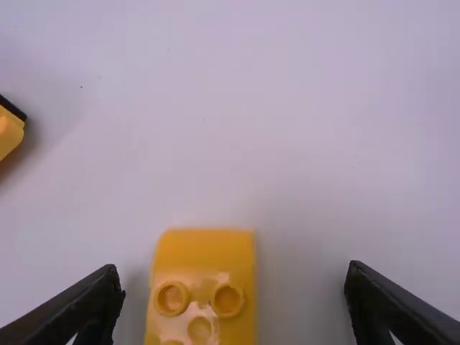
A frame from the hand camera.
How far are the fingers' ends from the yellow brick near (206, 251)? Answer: 16 mm
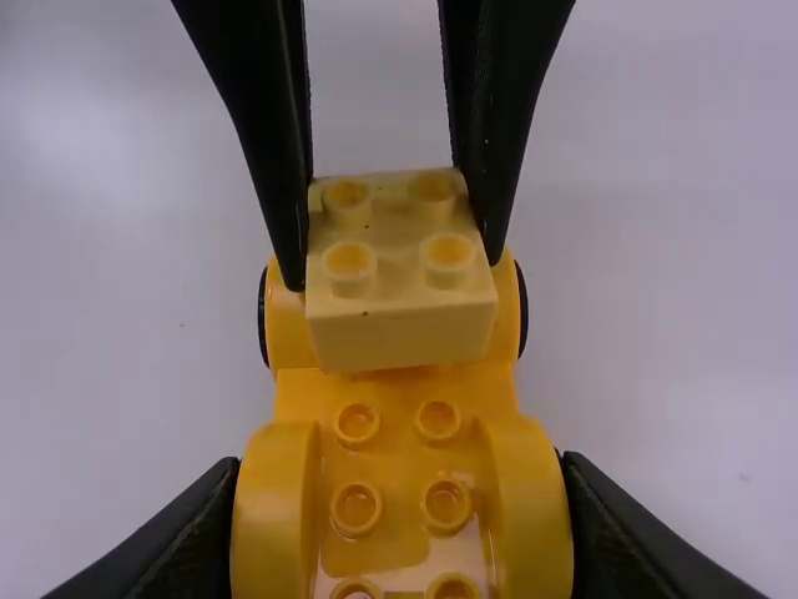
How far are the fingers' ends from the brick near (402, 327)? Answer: 33 mm
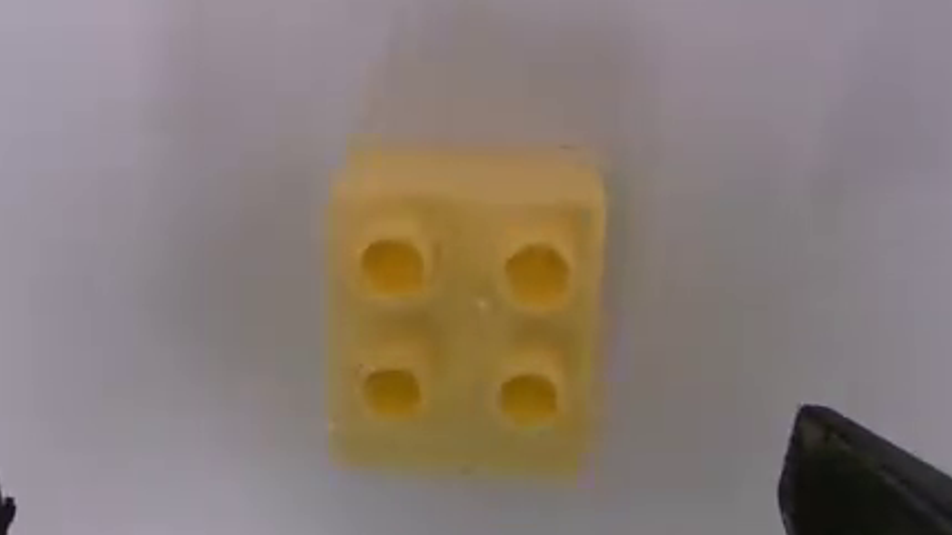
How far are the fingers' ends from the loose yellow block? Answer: 18 mm
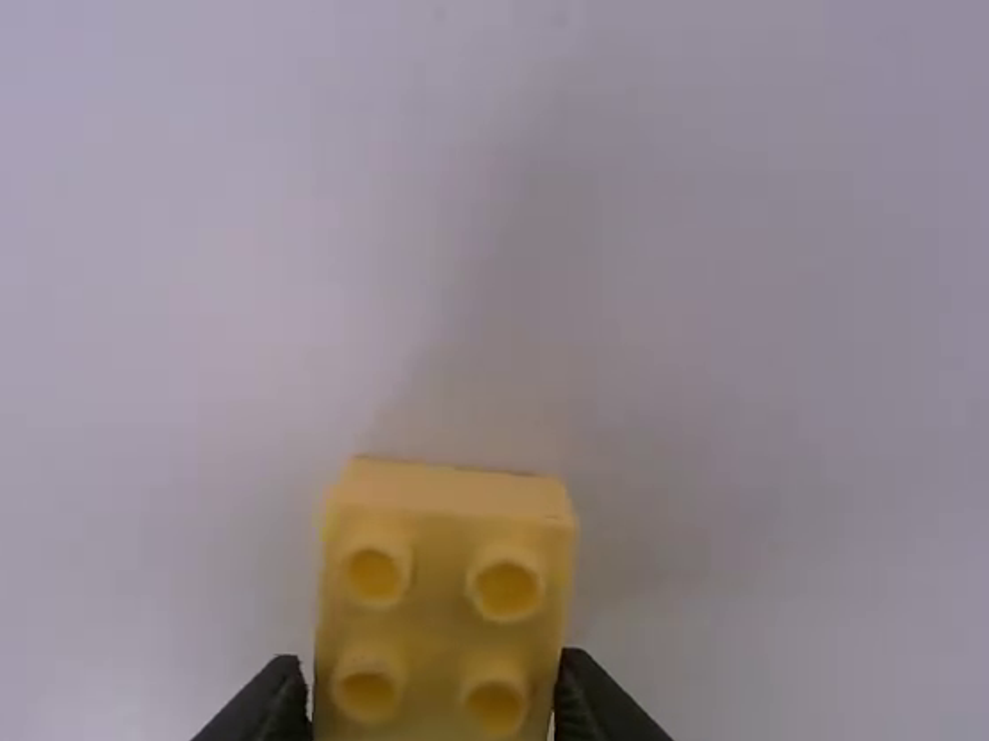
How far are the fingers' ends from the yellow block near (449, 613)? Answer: 16 mm
